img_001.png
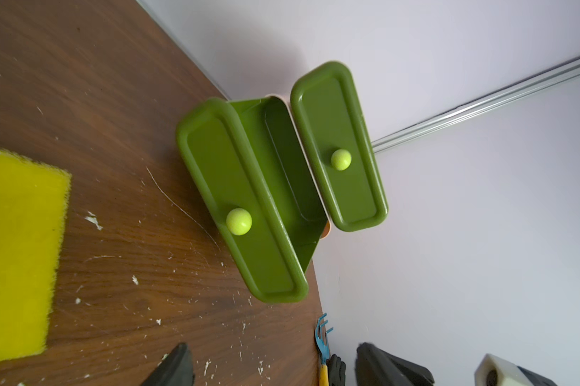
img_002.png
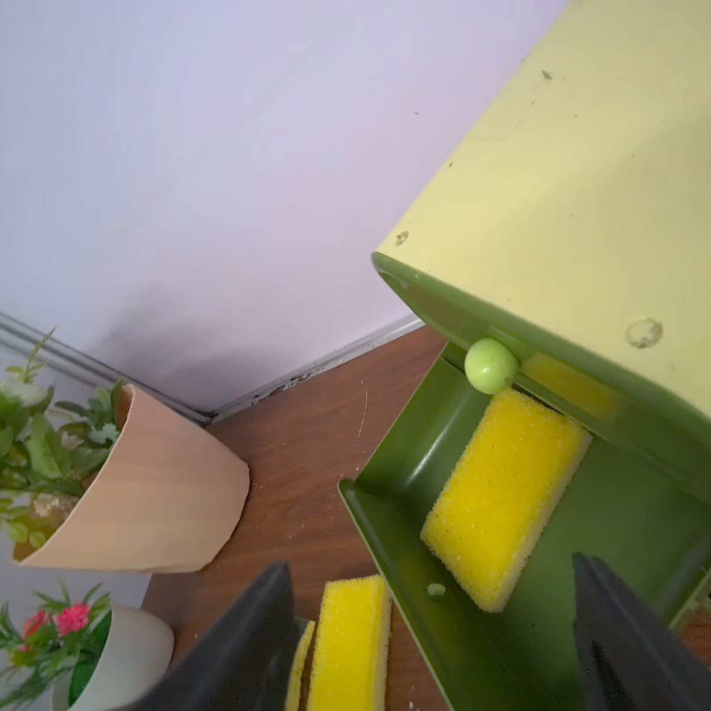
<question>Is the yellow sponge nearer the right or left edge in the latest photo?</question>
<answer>right</answer>
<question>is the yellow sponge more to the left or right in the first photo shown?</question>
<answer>left</answer>
